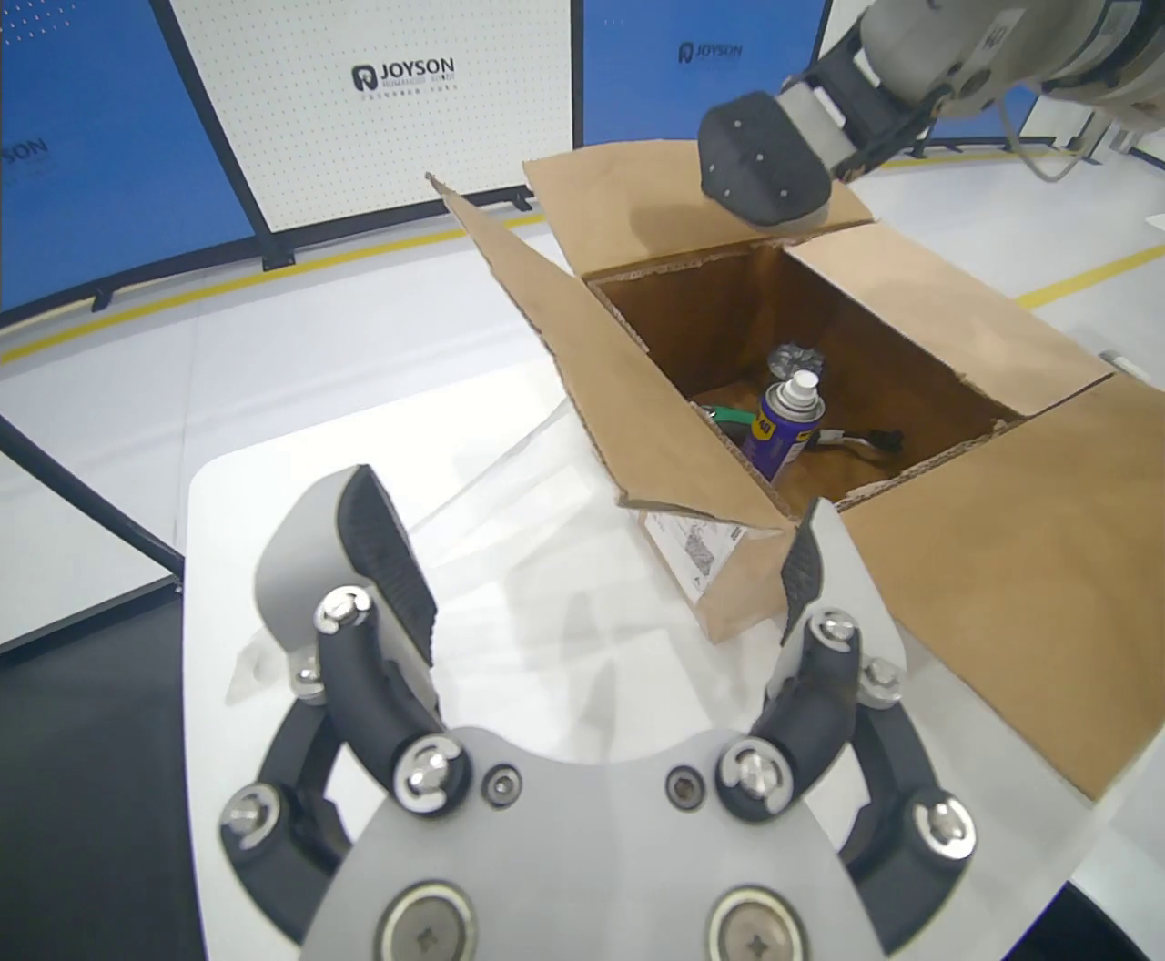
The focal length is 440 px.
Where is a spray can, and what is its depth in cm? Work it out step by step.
Pixel: (786, 421)
Edge pixels: (759, 406), (809, 438)
Size in the image = √((809 − 759)² + (438 − 406)²) = 59 px
Actual size ≈ 4.4 cm
Distance from the camera = focal length × actual size ÷ size in the image = 440 × 4.4 ÷ 59 = 32.8 cm
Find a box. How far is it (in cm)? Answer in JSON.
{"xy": [1013, 535], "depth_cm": 17.3}
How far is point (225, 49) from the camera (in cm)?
133.3
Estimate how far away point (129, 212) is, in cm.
150.7
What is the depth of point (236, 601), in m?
0.327
